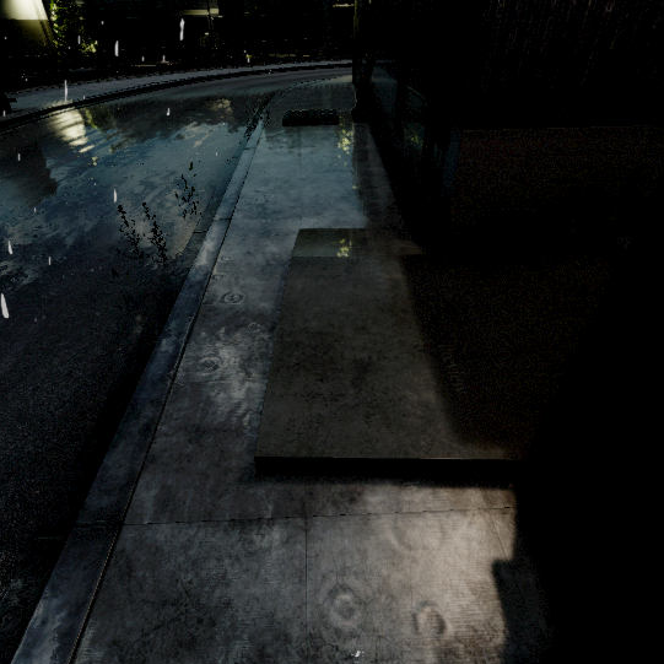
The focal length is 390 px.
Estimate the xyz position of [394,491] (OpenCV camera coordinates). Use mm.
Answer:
(444, 1145, 2836)

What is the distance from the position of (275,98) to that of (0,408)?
66.9ft

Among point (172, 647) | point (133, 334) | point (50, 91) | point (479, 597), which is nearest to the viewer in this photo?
point (172, 647)

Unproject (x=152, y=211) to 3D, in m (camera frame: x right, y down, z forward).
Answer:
(-3.80, -2.54, 8.15)

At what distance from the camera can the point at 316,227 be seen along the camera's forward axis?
6.68 metres

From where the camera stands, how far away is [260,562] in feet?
8.01

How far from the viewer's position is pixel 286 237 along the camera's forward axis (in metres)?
6.37

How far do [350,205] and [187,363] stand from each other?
4.85 meters

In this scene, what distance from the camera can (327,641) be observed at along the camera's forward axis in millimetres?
2129

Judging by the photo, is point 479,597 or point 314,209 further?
point 314,209

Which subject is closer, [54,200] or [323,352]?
[323,352]

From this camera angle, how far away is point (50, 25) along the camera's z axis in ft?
151

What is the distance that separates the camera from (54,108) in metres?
19.8

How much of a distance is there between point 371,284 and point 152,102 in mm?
24084

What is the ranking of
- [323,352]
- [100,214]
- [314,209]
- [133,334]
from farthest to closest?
[100,214], [314,209], [133,334], [323,352]

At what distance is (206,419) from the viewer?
3.35m

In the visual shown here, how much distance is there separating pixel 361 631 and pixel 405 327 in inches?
102

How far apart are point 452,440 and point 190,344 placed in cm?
279

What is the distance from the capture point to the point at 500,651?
2.12 meters

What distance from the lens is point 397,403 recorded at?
10.5 feet

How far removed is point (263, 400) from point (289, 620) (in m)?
1.71

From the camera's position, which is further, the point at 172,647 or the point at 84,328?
the point at 84,328

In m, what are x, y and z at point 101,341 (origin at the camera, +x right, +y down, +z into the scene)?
(-2.81, 0.12, 4.64)
